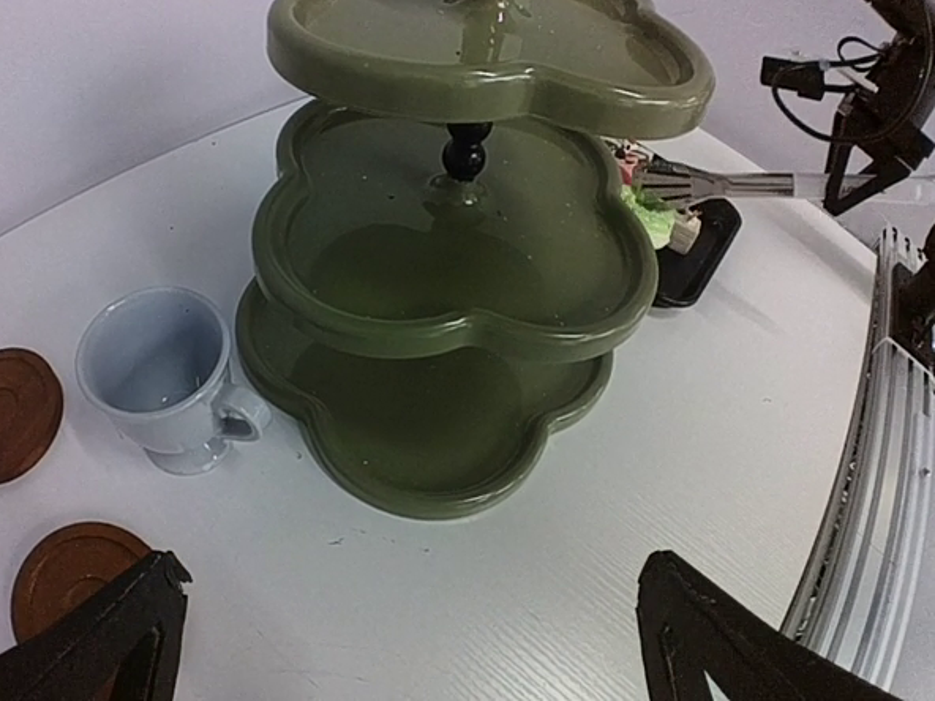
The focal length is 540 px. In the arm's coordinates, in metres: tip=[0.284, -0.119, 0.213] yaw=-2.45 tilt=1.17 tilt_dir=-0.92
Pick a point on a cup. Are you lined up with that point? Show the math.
Cup: pixel (153, 352)
Going straight down, the gripper lands at: (374, 665)
Error right in the image ~ -0.145 m
Error up in the image ~ 0.160 m
Image right, in the arm's axes = (cos(yaw), sin(yaw)) = (cos(-2.45), sin(-2.45)) = (-0.770, -0.638)
Image up, in the arm's axes = (-sin(yaw), cos(yaw)) = (0.638, -0.770)
Move = error right * image right + error up * image up = -0.145 * (-0.770, -0.638) + 0.160 * (0.638, -0.770) = (0.214, -0.031) m
Goal = tip + move = (0.284, -0.119) + (0.214, -0.031) = (0.498, -0.150) m
Distance to move = sqrt(0.214**2 + (-0.031)**2) = 0.216 m
Lined up (within 0.02 m)? 0.216 >= 0.02, so no
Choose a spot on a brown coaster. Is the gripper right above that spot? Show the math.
Brown coaster: pixel (3, 408)
Going straight down, the gripper lands at: (374, 665)
Error right in the image ~ -0.278 m
Error up in the image ~ 0.129 m
Image right, in the arm's axes = (cos(yaw), sin(yaw)) = (cos(-2.45), sin(-2.45)) = (-0.770, -0.638)
Image up, in the arm's axes = (-sin(yaw), cos(yaw)) = (0.638, -0.770)
Move = error right * image right + error up * image up = -0.278 * (-0.770, -0.638) + 0.129 * (0.638, -0.770) = (0.296, 0.078) m
Goal = tip + move = (0.284, -0.119) + (0.296, 0.078) = (0.580, -0.041) m
Distance to move = sqrt(0.296**2 + 0.078**2) = 0.306 m
Lined up (within 0.02 m)? 0.306 >= 0.02, so no
